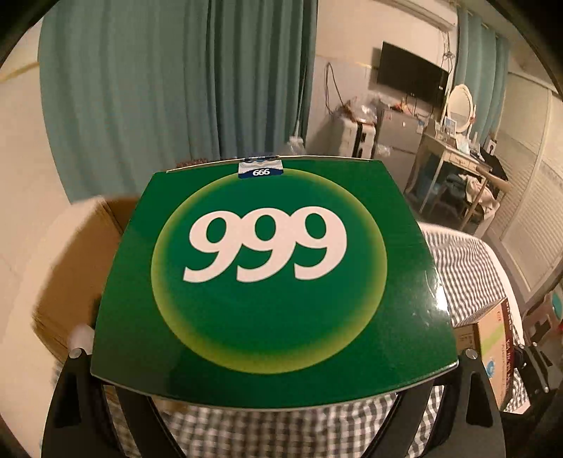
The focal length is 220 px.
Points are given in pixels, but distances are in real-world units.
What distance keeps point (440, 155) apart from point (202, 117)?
6.704 feet

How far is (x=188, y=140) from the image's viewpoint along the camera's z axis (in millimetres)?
1489

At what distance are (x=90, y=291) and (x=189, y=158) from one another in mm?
1569

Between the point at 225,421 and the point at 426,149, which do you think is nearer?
the point at 225,421

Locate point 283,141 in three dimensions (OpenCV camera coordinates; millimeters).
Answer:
(100, -927, 1878)

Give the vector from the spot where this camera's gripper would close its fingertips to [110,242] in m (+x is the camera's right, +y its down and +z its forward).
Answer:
(-0.300, -0.031, 0.190)

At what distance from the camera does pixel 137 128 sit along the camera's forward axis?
810mm

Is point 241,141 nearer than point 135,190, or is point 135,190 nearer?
point 135,190

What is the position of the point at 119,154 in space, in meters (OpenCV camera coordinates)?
(-0.693, -0.391, 0.744)

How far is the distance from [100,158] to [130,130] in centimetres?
21.9

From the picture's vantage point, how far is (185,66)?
3.618ft

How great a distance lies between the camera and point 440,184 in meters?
1.410

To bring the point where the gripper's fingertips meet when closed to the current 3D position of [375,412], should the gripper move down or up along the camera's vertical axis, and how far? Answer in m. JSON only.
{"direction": "down", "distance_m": 0.207}

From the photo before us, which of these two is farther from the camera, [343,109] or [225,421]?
[343,109]

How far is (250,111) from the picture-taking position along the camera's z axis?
170.5cm

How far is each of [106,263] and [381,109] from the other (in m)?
1.806

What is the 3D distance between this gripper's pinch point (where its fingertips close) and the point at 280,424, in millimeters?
218

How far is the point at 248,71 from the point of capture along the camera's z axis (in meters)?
1.452

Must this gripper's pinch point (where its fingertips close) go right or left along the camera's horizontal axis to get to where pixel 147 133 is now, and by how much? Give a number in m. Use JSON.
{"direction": "left", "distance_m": 0.661}

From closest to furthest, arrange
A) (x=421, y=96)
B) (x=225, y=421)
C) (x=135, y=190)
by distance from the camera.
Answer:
1. (x=225, y=421)
2. (x=135, y=190)
3. (x=421, y=96)

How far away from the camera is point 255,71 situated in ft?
4.763

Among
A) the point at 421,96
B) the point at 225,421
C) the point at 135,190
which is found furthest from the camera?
the point at 421,96

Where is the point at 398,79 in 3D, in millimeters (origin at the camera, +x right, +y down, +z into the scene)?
(1073, -1373, 1226)

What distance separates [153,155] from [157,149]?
0.166 feet

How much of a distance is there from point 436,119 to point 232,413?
7.766 ft

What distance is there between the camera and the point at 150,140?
943 mm

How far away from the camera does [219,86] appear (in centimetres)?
152.2
